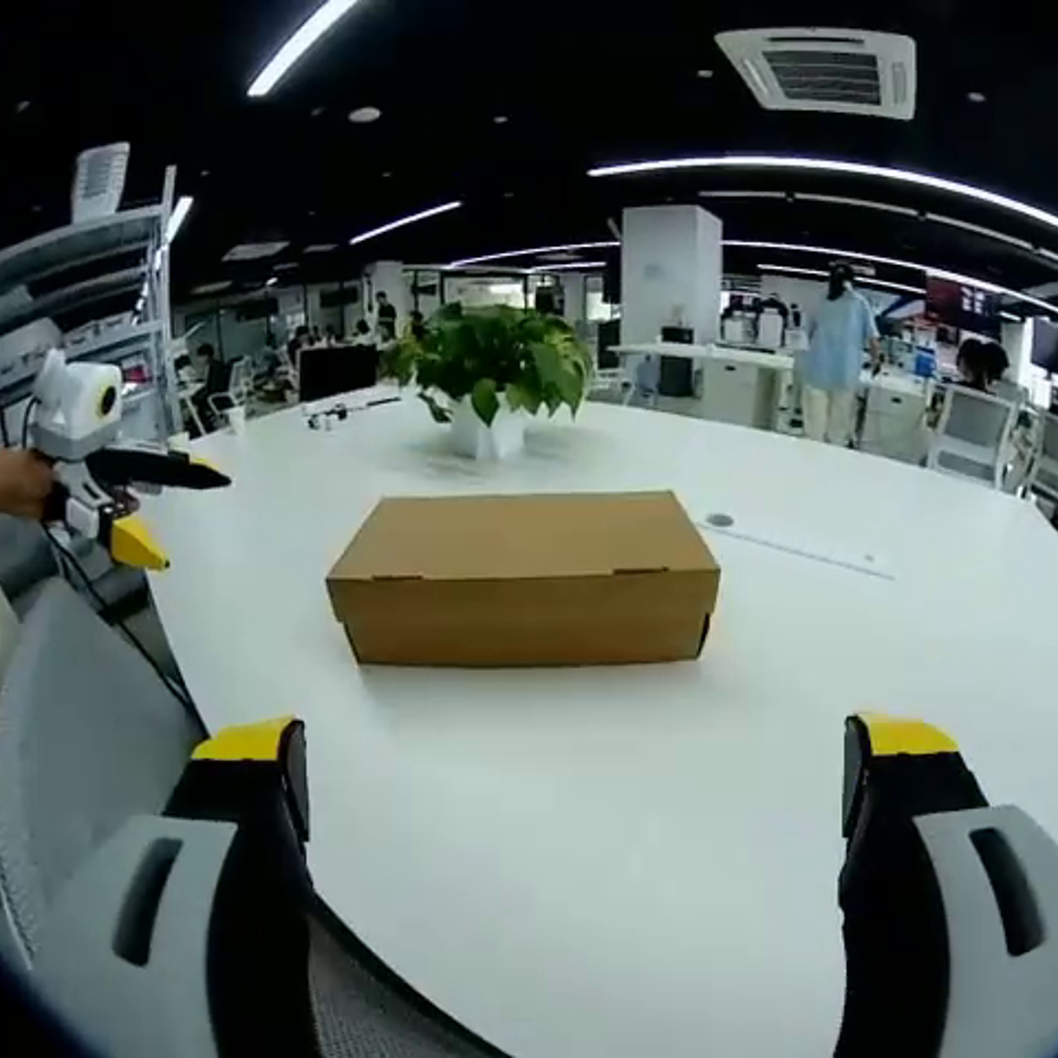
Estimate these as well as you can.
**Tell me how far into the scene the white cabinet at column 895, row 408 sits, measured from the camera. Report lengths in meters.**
Around 2.371 m.

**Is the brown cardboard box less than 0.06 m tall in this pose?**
No

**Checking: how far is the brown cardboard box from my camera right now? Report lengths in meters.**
0.321 m from the camera.

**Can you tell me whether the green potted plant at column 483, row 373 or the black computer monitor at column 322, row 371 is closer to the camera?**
The green potted plant is in front.

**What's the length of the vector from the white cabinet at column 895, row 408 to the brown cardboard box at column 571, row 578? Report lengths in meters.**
Close to 2.990 m.

